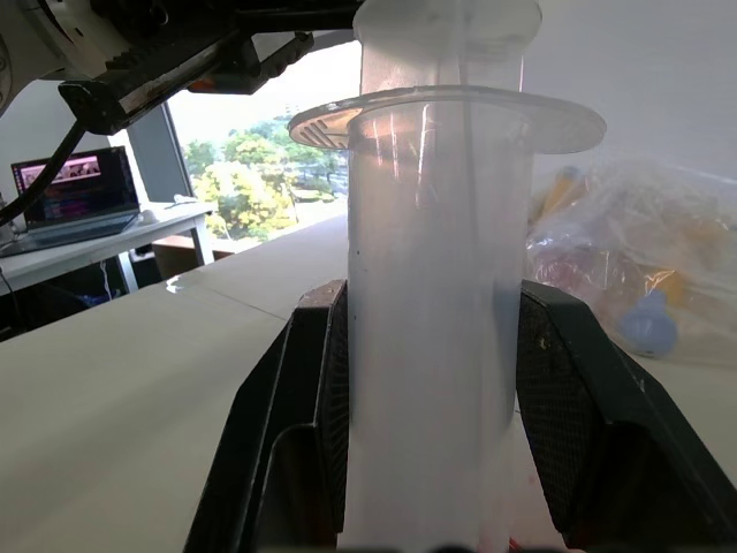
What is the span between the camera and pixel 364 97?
3.14 inches

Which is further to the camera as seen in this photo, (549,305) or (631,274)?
(631,274)

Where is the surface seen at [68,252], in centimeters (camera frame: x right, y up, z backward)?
(-64.5, 5.3, -99.0)

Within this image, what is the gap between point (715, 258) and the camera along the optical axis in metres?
0.32

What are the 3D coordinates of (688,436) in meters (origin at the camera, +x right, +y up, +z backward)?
(0.042, -0.021, -0.058)

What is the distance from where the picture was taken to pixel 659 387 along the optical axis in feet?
0.20

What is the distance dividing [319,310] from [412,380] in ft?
0.07

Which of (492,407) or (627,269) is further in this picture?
(627,269)

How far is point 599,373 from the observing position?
0.06 metres

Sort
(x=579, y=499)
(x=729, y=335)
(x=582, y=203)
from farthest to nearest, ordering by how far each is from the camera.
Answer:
(x=582, y=203) > (x=729, y=335) > (x=579, y=499)

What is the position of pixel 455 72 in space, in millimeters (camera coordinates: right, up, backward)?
(17, 37, -82)

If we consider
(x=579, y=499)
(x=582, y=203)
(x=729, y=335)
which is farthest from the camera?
(x=582, y=203)

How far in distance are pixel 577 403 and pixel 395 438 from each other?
0.03 m

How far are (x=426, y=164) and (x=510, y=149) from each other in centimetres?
1.5

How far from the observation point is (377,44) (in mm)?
87

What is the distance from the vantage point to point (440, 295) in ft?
0.26

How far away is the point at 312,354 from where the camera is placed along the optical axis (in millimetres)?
72

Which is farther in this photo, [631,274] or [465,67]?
[631,274]

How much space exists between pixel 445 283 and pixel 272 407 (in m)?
0.04

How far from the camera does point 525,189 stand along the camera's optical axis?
8.3cm

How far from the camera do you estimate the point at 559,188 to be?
1.448 ft

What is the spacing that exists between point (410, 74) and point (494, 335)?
5.0 centimetres
